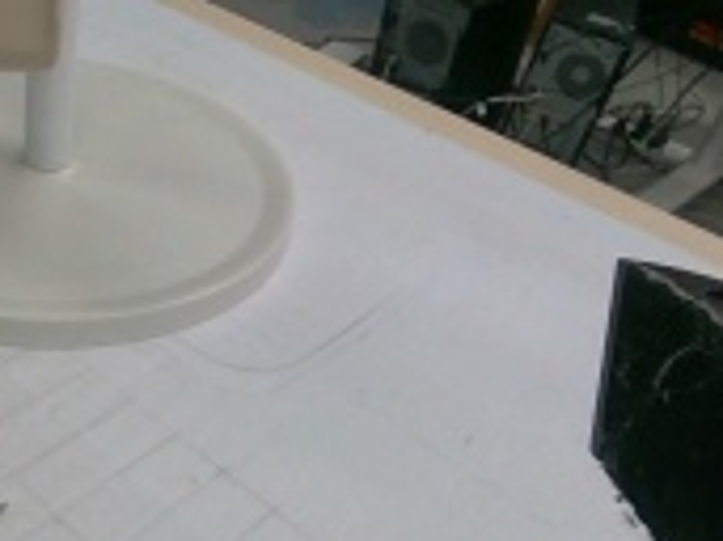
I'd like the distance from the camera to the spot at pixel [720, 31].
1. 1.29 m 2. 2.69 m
2
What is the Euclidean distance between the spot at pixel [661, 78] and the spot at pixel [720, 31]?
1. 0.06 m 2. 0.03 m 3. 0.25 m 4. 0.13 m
3
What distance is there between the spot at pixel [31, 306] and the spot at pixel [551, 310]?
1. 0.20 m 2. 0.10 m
1
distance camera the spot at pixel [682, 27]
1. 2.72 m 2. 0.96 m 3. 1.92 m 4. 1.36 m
1
